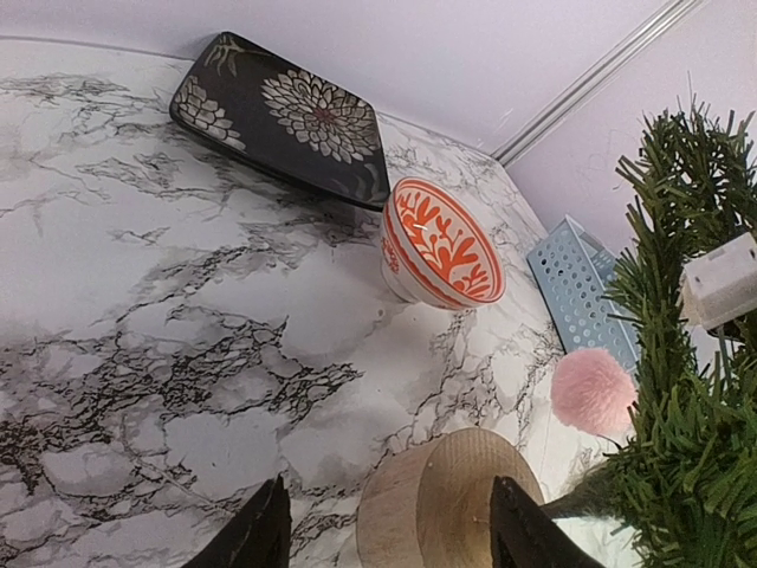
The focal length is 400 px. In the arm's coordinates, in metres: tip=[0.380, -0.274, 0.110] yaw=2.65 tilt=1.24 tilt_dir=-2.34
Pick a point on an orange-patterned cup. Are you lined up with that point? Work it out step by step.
Orange-patterned cup: pixel (440, 243)
Spot straight below the gripper: (251, 525)
Offset right in the picture ≈ 0.115 m
Offset up in the picture ≈ 0.236 m
Picture right, in the arm's axes = (cos(yaw), sin(yaw)) = (cos(2.65), sin(2.65)) = (-0.882, 0.472)
Picture up, in the arm's axes = (-sin(yaw), cos(yaw)) = (-0.472, -0.882)
Move = offset right × picture right + offset up × picture up = 0.115 × (-0.882, 0.472) + 0.236 × (-0.472, -0.882) = (-0.213, -0.154) m
New position = tip + move = (0.380, -0.274) + (-0.213, -0.154) = (0.167, -0.428) m
Distance to move = √((-0.213)² + (-0.154)²) = 0.263 m
Lined up (within 0.02 m)? 0.263 ≥ 0.02, so no
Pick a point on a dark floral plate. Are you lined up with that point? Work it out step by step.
Dark floral plate: pixel (285, 115)
Spot straight below the gripper: (251, 525)
Offset right in the picture ≈ -0.047 m, ignoring height (the point only appears right of the landing spot because of the viewpoint)
Offset up in the picture ≈ 0.323 m
Picture right, in the arm's axes = (cos(yaw), sin(yaw)) = (cos(2.65), sin(2.65)) = (-0.882, 0.472)
Picture up, in the arm's axes = (-sin(yaw), cos(yaw)) = (-0.472, -0.882)
Move = offset right × picture right + offset up × picture up = -0.047 × (-0.882, 0.472) + 0.323 × (-0.472, -0.882) = (-0.111, -0.307) m
New position = tip + move = (0.380, -0.274) + (-0.111, -0.307) = (0.269, -0.581) m
Distance to move = √((-0.111)² + (-0.307)²) = 0.326 m
Lined up (within 0.02 m)? 0.326 ≥ 0.02, so no
